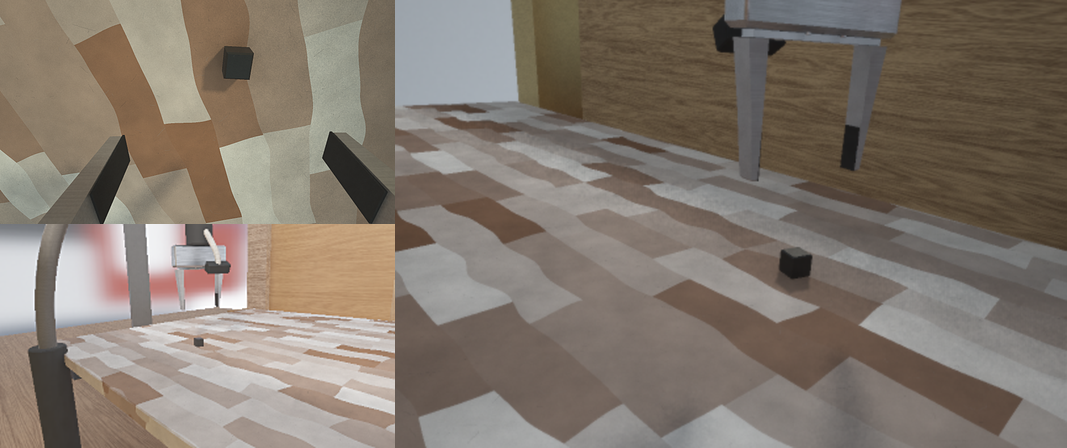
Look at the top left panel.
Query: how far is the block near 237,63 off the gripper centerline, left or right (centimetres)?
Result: 1.5 centimetres right or so.
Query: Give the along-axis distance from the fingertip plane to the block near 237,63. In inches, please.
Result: 3.1 inches from the fingertips.
